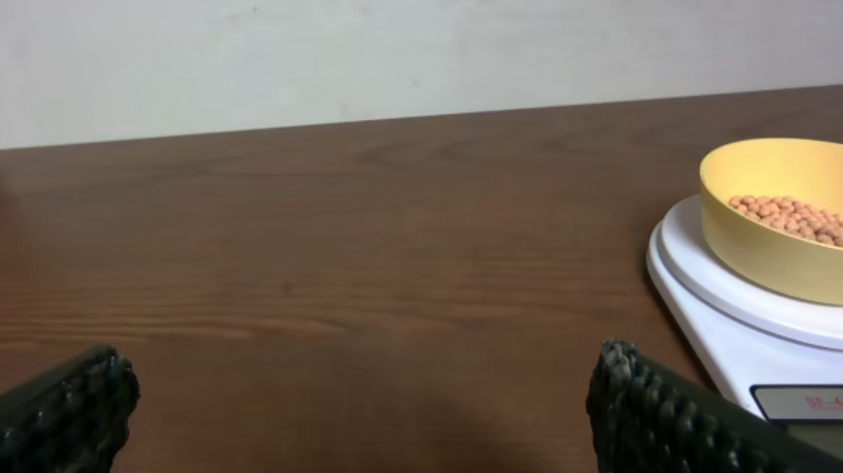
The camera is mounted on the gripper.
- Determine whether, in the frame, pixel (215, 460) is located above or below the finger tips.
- Pixel (215, 460) appears below the finger tips in the frame.
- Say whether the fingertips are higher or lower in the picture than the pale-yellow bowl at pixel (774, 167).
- In the picture, the fingertips appear lower than the pale-yellow bowl at pixel (774, 167).
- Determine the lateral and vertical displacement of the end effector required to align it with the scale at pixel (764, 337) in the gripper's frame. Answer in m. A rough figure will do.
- The sideways and vertical offset from the gripper's axis to the scale at pixel (764, 337) is 0.21 m right and 0.10 m down.
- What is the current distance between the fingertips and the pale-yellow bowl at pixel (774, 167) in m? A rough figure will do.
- About 0.35 m straight-line.
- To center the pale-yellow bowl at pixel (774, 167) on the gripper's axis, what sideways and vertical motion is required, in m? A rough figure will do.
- The gripper should go 0.27 m right and 0.04 m down.
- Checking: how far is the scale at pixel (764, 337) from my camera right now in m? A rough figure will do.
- I'd estimate 0.26 m.
